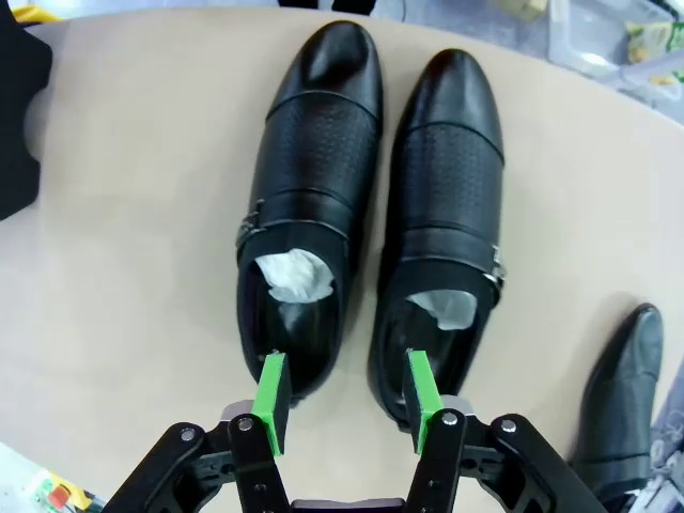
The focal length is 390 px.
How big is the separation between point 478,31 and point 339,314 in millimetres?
1135

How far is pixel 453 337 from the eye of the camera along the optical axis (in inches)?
9.73

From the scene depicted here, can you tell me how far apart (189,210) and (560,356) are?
14.20 inches

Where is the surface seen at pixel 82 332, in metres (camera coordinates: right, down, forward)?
(-0.273, 0.073, 0.341)

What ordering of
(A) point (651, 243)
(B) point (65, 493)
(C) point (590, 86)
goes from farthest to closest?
(B) point (65, 493) > (A) point (651, 243) > (C) point (590, 86)

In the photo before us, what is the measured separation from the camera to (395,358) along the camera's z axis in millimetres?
237

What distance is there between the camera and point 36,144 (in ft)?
0.981

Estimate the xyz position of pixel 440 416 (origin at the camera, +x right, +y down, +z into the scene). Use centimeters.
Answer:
(2.9, 4.4, 10.4)

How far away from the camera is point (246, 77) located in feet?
0.932

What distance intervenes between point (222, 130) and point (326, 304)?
171mm

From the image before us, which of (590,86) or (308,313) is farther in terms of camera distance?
(590,86)

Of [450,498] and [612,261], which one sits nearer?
[450,498]

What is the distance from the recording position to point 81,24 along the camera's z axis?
10.75 inches

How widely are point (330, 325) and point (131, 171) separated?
0.746 feet

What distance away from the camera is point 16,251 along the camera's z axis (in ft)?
1.073

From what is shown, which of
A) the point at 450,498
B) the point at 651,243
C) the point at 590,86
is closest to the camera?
the point at 450,498

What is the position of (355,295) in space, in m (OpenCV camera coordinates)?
(0.011, 0.026, 0.317)

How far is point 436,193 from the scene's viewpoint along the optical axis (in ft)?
0.766

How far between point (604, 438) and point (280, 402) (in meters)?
0.331

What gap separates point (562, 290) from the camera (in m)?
0.306

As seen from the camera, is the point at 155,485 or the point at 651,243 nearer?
the point at 155,485

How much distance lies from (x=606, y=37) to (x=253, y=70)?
1.435 meters

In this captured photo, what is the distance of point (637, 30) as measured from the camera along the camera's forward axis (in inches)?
37.24
